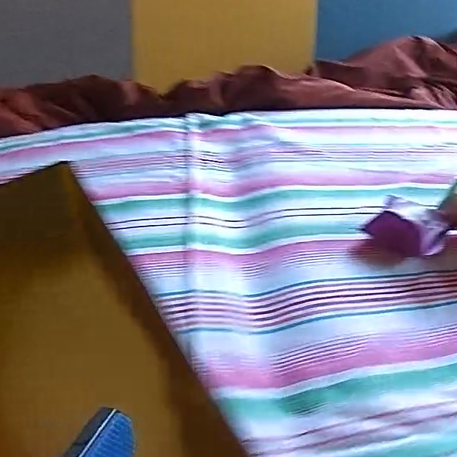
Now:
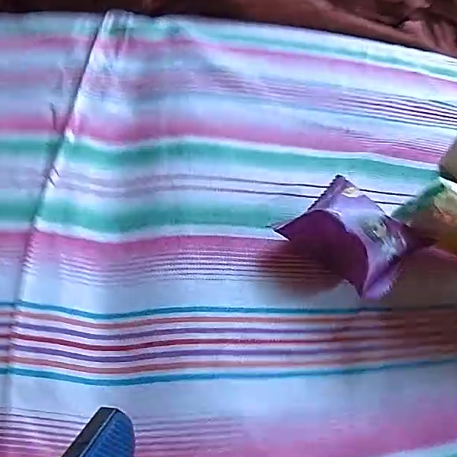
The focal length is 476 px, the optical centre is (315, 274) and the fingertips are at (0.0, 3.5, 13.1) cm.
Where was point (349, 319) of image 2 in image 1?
[418, 278]
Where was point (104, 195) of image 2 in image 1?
[234, 227]
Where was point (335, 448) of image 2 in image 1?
[427, 349]
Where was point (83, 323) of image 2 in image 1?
[240, 300]
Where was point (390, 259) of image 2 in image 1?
[437, 233]
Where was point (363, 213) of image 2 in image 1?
[413, 210]
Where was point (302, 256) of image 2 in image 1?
[378, 245]
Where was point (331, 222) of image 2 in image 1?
[394, 217]
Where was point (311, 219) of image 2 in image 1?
[380, 217]
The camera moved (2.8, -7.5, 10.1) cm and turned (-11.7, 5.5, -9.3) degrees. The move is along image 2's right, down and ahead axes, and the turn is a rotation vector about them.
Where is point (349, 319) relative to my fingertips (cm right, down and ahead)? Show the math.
In image 1: (418, 278)
Lens distortion: small
With the camera's turn undone = (418, 278) rotated by (11.7, -5.5, 9.3) degrees = (378, 194)
Disparity in y = 194 - 319 = -125 px
Pixels from centre = 194 - 274 = -80 px
Depth = (focal length * move down - pixels from centre * move ahead) / disparity = (476 * (-7.5) - (-80) * 10.1) / (-125) = (-3570 - (-808)) / (-125) = -2762 / (-125) = 22.1 cm
Right of the camera = (x - centre x) * depth / focal length = (349 - 315) * 22.1 / 476 = 1.6 cm
Down from the camera = (y - centre y) * depth / focal length = (319 - 274) * 22.1 / 476 = 2.1 cm
Offset = (right, down, depth) - fingertips = (1.6, 2.1, 22.1) - (0.0, 3.5, 13.1) = (1.6, -1.4, 9.0) cm
Between the fingers? no
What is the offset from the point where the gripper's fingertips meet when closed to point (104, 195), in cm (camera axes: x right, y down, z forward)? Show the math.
In image 1: (234, 227)
Lens distortion: too large to triangulate
Depth ~ 22.6 cm
Right of the camera ~ -10.9 cm
Down from the camera ~ -4.1 cm
Offset = (right, down, depth) - fingertips = (-10.9, -4.1, 22.6) - (0.0, 3.5, 13.1) = (-10.9, -7.6, 9.5) cm
Between the fingers? no
